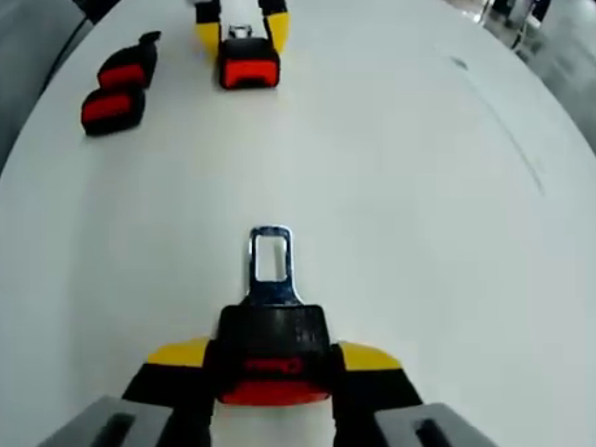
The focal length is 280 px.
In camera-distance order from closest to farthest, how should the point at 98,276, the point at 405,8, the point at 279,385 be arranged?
the point at 279,385 → the point at 98,276 → the point at 405,8

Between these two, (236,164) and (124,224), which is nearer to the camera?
(124,224)

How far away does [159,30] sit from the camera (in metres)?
0.282

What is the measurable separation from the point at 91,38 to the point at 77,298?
44.0 cm

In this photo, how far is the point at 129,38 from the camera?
0.886ft

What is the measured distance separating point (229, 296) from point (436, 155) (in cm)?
20.4

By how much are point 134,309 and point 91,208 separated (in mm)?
81

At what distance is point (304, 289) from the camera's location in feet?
0.483

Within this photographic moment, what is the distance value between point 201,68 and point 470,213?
0.281 m

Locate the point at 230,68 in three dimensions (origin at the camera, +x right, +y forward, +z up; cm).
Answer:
(-5.1, 19.3, 12.7)

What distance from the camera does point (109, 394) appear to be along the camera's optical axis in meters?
0.101

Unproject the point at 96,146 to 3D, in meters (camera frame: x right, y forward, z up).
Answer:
(-0.161, 0.173, 0.064)

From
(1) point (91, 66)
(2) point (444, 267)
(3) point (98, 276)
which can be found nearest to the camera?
(3) point (98, 276)

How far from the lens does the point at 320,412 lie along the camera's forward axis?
0.118 metres

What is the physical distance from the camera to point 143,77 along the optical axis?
191 millimetres

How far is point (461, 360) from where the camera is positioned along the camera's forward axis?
139mm

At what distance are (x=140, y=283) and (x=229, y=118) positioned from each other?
0.139m

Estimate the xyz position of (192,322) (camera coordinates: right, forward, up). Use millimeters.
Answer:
(-54, 130, -53)

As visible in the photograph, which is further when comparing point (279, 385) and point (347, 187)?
point (347, 187)

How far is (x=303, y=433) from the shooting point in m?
0.112

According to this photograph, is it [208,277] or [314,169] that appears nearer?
[208,277]

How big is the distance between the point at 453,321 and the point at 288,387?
0.117 m

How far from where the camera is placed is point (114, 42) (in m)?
0.265
